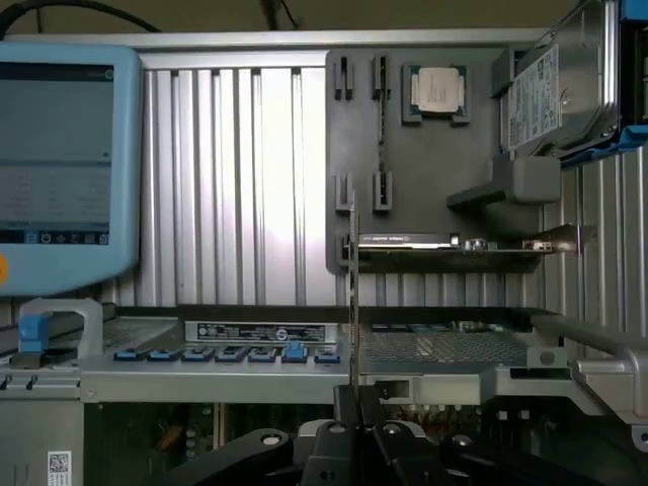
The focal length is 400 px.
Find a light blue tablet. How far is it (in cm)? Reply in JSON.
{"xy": [71, 98], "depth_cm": 35.9}
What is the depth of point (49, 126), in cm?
35.9
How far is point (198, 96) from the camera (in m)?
0.392
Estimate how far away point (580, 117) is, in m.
0.263
